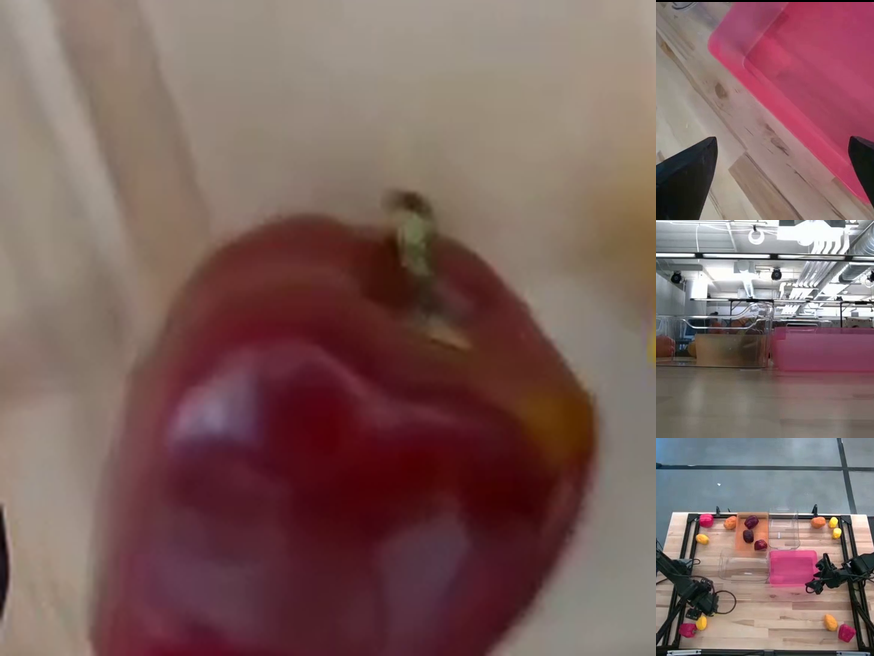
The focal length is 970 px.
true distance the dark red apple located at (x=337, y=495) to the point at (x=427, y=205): 0.06 m.
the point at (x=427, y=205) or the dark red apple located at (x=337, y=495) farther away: The point at (x=427, y=205).
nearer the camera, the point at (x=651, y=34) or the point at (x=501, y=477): The point at (x=501, y=477).
